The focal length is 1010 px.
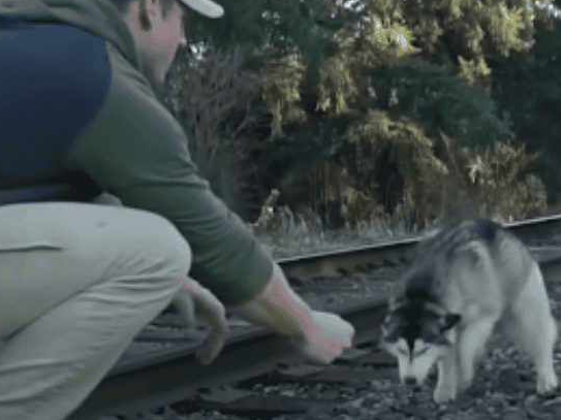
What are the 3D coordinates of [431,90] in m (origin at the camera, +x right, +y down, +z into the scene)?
(2.34, -1.86, 15.86)

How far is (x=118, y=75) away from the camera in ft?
7.82

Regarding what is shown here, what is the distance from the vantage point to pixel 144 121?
93.3 inches

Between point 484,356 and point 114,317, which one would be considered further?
point 484,356

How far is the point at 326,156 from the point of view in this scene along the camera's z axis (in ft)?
53.5

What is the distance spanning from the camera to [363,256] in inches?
360

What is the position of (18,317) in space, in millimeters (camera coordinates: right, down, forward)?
(-626, 256, 2375)

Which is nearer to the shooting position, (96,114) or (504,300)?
(96,114)

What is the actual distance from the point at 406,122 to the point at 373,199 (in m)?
1.36

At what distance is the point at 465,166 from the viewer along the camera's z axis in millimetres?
17198

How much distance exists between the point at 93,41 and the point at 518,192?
1687 centimetres

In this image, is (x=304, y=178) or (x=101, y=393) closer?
(x=101, y=393)

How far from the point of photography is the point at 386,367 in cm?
506

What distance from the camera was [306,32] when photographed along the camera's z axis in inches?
497

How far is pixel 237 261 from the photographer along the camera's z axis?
101 inches

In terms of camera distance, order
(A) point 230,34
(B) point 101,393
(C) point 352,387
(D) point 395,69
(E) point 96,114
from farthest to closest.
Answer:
(D) point 395,69, (A) point 230,34, (C) point 352,387, (B) point 101,393, (E) point 96,114

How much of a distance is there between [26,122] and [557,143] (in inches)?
685

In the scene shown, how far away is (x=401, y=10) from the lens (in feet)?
56.3

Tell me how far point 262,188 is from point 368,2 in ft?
11.4

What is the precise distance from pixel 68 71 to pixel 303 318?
0.93 m

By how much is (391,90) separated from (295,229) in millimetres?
4245

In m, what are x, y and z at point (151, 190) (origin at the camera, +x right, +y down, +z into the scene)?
(-0.31, -0.05, 2.41)

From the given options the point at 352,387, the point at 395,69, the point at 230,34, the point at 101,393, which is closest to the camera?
the point at 101,393
